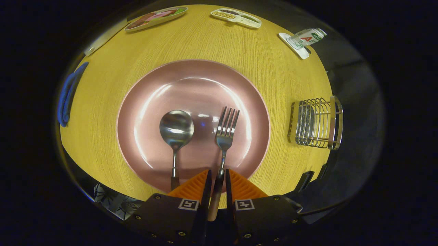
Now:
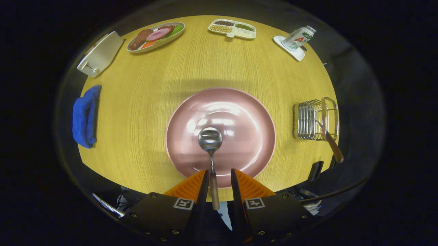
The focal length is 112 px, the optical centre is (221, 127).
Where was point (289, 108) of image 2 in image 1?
[287, 105]
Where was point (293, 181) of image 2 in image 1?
[280, 190]
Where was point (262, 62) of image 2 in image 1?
[262, 49]
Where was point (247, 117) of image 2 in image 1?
[237, 105]
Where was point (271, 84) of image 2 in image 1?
[270, 74]
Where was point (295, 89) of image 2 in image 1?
[295, 85]
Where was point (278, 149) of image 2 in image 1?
[268, 153]
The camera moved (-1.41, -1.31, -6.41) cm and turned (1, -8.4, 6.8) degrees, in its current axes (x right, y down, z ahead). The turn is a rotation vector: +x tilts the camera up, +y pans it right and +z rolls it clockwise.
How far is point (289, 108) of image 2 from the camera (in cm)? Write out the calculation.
In image 1: (287, 105)
Lens distortion: too large to triangulate
Depth by eye ≈ 24.7 cm
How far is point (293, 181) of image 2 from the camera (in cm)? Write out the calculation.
In image 1: (280, 190)
Lens distortion: too large to triangulate
Depth by eye ≈ 25.1 cm
